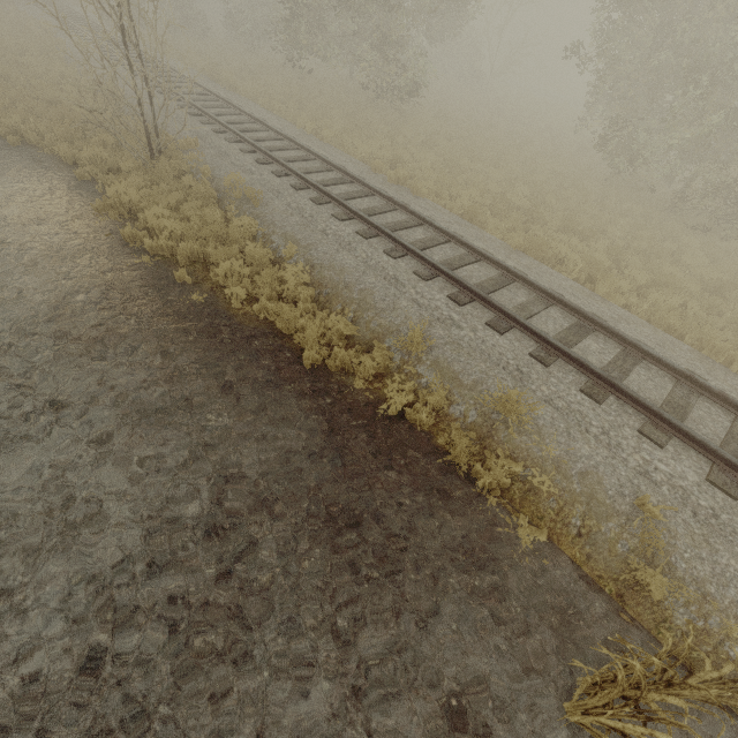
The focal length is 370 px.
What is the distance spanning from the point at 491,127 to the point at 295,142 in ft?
46.1

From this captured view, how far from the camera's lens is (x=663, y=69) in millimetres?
14609

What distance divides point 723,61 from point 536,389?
16750 millimetres

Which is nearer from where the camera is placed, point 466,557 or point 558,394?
point 466,557

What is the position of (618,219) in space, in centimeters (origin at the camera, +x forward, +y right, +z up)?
(1365, 923, 552)

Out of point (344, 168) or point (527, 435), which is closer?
point (527, 435)

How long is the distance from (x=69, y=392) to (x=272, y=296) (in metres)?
3.72

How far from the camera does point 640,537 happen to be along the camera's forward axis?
15.4 ft

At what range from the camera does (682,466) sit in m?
5.33

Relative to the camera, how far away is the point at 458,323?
7055mm

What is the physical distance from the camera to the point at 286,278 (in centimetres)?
760

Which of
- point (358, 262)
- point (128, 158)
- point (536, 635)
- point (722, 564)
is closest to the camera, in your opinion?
point (536, 635)

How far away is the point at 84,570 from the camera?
4.04 meters

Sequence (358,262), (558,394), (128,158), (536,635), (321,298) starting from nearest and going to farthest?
(536,635), (558,394), (321,298), (358,262), (128,158)

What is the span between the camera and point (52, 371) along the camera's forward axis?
5.73 m

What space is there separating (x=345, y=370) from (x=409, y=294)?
2.23m

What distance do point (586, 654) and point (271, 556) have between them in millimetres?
3762

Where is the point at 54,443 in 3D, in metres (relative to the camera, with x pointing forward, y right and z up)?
(4.96, -4.22, -1.00)

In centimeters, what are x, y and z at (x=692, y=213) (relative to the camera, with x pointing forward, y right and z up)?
(1477, 1294, 621)

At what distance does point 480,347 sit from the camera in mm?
6734

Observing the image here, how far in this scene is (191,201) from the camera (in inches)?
382

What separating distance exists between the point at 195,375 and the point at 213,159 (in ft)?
27.7
